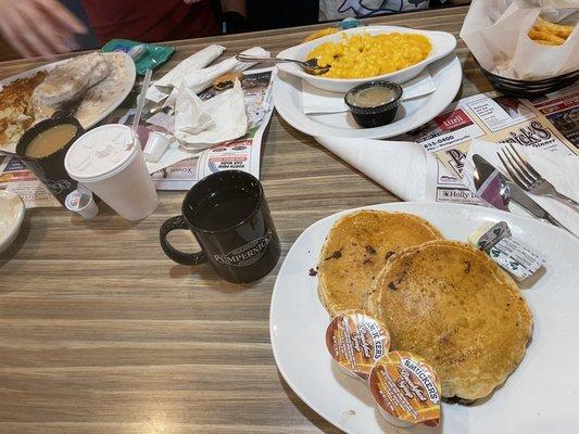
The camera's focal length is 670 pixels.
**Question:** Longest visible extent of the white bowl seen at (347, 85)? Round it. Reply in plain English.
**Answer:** End to end, the white bowl seen at (347, 85) spans about 23 cm.

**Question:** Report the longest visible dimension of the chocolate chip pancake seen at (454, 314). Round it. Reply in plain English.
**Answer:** The span of the chocolate chip pancake seen at (454, 314) along its longest direction is 15 cm.

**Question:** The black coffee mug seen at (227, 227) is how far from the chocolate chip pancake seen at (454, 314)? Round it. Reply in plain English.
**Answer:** Between the chocolate chip pancake seen at (454, 314) and the black coffee mug seen at (227, 227), the distance is 23 cm.

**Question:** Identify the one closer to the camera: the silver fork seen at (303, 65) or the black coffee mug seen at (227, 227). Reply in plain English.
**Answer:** Between the silver fork seen at (303, 65) and the black coffee mug seen at (227, 227), the one that comes first in depth is the black coffee mug.

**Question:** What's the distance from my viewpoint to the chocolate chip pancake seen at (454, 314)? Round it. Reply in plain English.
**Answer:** In camera coordinates, the chocolate chip pancake seen at (454, 314) has a depth of 61 cm.

